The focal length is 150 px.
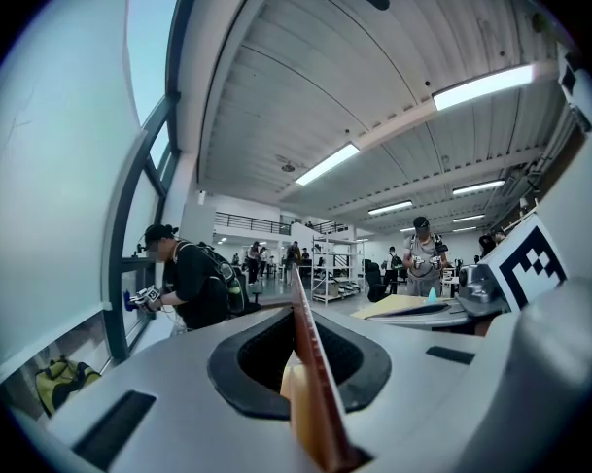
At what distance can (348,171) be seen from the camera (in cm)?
263.8

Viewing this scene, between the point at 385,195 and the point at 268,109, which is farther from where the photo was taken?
the point at 385,195

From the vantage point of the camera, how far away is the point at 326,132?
1.753m

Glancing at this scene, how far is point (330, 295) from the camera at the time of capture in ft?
12.663

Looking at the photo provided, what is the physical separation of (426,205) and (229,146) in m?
5.322

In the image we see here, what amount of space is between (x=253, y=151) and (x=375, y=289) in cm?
343.6

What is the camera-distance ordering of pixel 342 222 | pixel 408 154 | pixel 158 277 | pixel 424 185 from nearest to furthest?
pixel 158 277
pixel 408 154
pixel 424 185
pixel 342 222

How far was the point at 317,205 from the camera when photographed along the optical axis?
432.6 centimetres

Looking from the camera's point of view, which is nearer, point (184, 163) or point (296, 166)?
point (184, 163)

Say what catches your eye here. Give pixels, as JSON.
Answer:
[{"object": "card stand", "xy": [312, 397]}]

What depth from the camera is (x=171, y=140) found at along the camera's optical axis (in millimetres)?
1296

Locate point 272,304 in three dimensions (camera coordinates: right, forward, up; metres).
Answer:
(-0.511, 3.033, -1.500)

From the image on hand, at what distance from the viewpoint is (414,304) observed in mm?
1123

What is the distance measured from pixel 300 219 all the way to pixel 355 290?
331.3 cm

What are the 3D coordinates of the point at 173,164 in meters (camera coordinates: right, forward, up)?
(-1.633, 1.510, 0.971)

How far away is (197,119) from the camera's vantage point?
46.00 inches

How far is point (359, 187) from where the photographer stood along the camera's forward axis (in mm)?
3226

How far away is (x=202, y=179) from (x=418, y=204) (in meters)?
5.700
